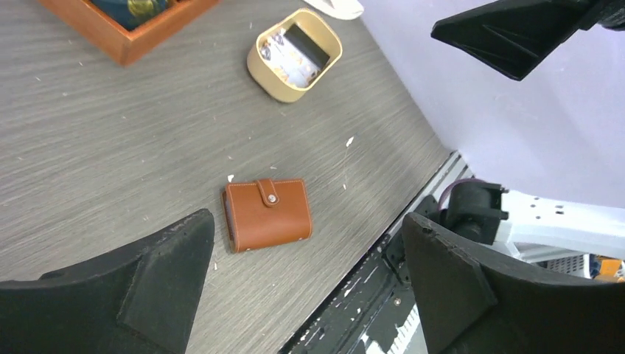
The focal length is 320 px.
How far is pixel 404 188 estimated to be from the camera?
58.5 cm

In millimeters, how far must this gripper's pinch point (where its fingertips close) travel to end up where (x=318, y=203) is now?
304

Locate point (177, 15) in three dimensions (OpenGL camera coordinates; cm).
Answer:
(-16.2, 19.6, -38.0)

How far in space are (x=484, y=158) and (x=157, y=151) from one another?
0.683 metres

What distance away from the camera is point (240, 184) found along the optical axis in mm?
372

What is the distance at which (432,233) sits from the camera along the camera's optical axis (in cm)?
11.1

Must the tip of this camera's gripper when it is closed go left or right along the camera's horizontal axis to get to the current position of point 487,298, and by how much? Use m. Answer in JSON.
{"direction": "right", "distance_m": 0.045}

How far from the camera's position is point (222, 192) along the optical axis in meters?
0.373

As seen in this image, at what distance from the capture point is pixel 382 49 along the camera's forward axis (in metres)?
0.747

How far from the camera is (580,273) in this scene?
0.672 meters

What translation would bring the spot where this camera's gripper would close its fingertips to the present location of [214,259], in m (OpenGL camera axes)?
(-0.102, -0.068, -0.191)

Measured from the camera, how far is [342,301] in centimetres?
41.5

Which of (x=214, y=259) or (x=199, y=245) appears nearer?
(x=199, y=245)

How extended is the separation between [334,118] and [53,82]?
14.74 inches

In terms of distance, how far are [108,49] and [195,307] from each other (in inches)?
13.42

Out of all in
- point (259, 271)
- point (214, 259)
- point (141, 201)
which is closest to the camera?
point (141, 201)

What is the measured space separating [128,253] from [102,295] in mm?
23

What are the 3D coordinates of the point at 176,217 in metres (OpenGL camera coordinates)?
(-0.143, -0.040, -0.333)

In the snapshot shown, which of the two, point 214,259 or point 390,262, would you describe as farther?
point 390,262

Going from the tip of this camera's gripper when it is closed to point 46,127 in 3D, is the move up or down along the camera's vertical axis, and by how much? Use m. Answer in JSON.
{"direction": "up", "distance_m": 0.066}

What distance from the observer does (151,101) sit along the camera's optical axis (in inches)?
14.30

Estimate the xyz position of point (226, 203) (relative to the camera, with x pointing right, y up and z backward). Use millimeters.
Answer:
(-99, -28, -366)

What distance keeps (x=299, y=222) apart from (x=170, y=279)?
291 millimetres

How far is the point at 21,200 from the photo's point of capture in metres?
0.265

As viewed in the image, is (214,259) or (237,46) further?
(237,46)

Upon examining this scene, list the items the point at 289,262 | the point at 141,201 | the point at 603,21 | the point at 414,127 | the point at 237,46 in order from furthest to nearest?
the point at 414,127
the point at 237,46
the point at 289,262
the point at 141,201
the point at 603,21

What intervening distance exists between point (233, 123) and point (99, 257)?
1.129ft
